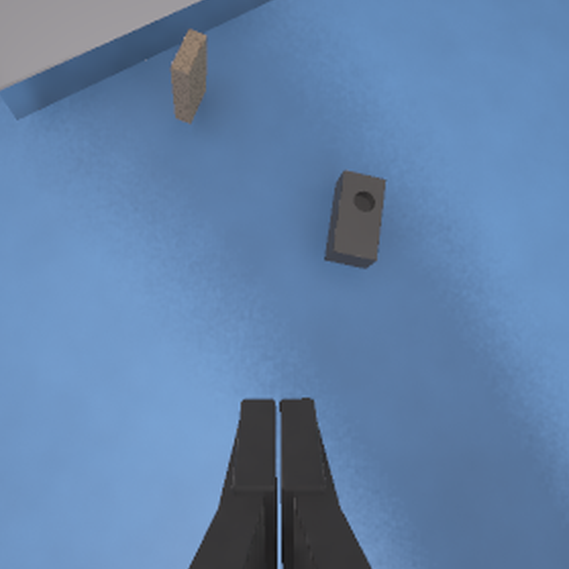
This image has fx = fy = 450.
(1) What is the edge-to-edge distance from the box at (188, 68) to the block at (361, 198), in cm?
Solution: 11.4cm
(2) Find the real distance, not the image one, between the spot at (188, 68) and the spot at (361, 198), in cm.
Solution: 14.2cm
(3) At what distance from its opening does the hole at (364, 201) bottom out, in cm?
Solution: 0.8cm
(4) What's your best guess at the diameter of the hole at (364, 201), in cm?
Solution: 1.5cm
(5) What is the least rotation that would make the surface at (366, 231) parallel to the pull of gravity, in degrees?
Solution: 90 degrees
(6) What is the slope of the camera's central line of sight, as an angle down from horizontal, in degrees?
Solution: 74 degrees
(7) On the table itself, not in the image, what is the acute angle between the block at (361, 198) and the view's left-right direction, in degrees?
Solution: 80 degrees
